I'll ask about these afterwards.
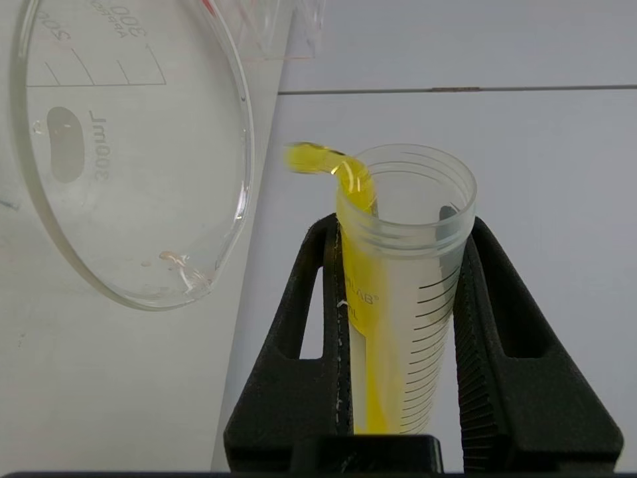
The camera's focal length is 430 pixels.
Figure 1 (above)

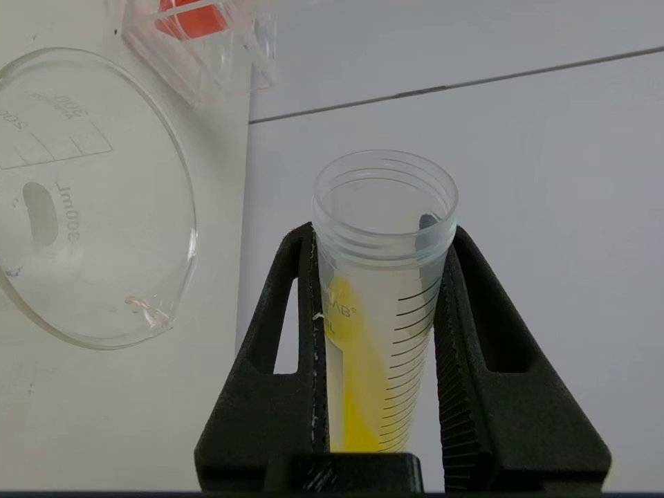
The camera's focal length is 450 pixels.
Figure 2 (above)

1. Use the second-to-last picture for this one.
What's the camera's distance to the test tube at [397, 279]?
approximately 3.6 inches
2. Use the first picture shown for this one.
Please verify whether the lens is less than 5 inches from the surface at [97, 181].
no
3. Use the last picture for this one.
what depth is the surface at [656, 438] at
approximately 11.6 inches
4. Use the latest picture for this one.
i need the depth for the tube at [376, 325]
approximately 4.4 inches
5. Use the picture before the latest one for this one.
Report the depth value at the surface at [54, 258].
approximately 7.8 inches
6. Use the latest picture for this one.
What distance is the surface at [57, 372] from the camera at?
approximately 8.5 inches
